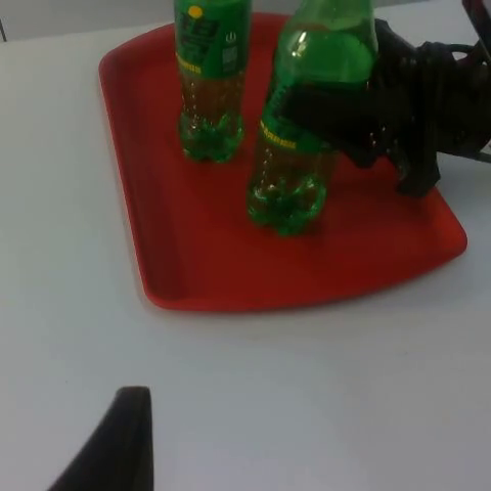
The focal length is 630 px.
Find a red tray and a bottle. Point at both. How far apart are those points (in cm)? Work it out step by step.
Red tray: at (206, 260), depth ≈ 50.2 cm
Bottle: at (212, 28), depth ≈ 46.5 cm
Difference across the image ≈ 17.2 cm
Depth difference = 50.2 - 46.5 = 3.7 cm
Straight-line distance = √(difference across the image² + depth difference²) = √(17.2² + 3.7²) = 17.6 cm
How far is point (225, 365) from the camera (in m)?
0.444
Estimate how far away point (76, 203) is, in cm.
55.2
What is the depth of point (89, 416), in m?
0.423
